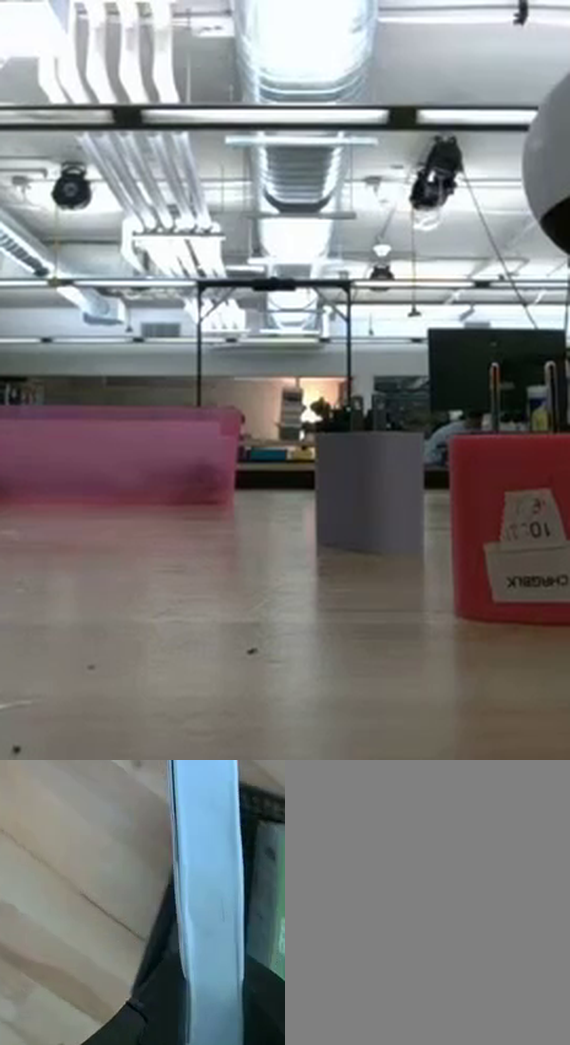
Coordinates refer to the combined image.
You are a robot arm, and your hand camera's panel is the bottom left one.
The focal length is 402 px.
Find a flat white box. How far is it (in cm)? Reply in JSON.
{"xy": [203, 861], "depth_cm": 8.6}
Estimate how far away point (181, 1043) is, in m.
0.069
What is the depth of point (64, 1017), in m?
0.340
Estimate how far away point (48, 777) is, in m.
0.287
